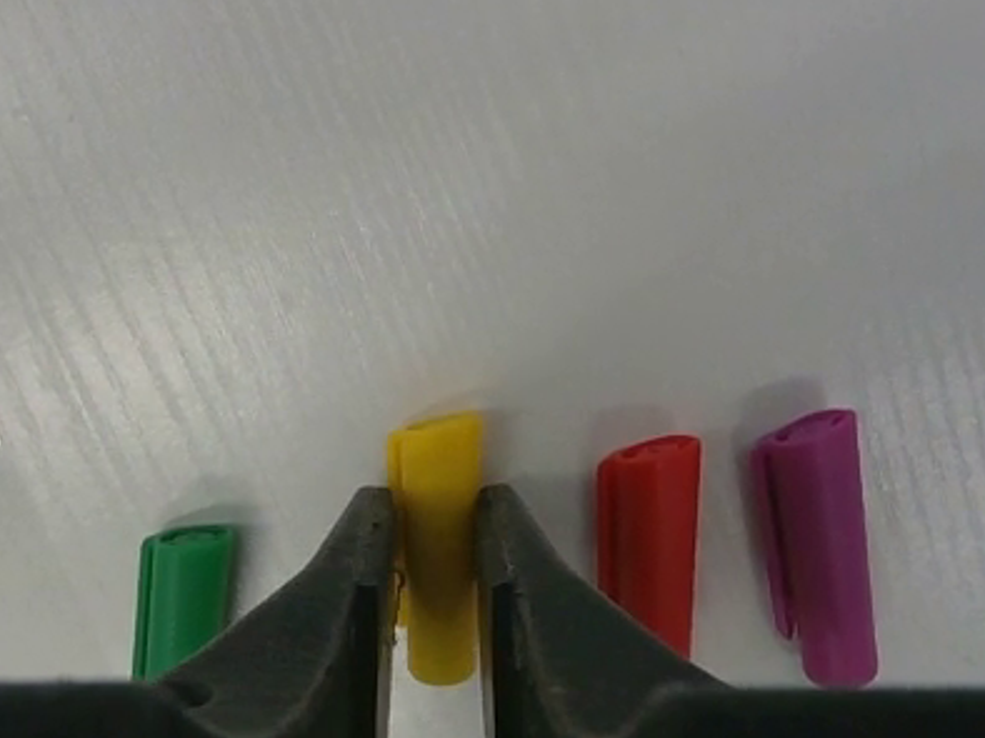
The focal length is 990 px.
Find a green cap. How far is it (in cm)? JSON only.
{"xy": [186, 564], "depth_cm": 14.8}
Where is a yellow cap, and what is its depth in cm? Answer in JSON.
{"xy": [436, 459], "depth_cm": 14.1}
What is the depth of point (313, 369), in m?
0.15
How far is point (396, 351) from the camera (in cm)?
14.6
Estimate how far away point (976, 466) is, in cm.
14.4
